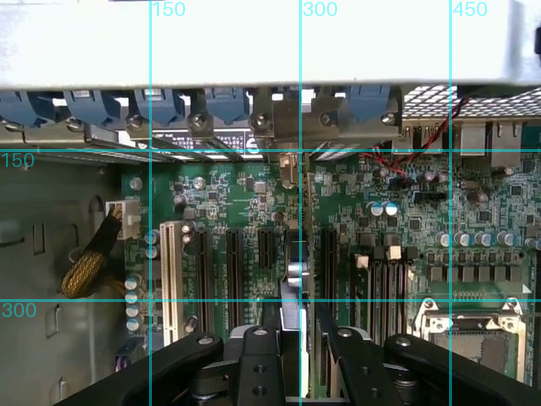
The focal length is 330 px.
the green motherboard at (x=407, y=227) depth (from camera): 0.218 m
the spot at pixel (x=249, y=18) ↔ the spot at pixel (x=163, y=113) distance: 0.044 m
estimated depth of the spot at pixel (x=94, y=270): 0.156 m
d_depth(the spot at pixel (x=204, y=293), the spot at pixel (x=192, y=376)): 0.128 m
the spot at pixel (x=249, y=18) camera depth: 0.064 m
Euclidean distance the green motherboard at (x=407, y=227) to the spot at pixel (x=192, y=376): 0.171 m
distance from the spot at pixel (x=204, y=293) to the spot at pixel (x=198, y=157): 0.090 m
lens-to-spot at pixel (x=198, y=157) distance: 0.194 m
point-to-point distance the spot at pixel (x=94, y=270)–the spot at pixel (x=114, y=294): 0.070 m
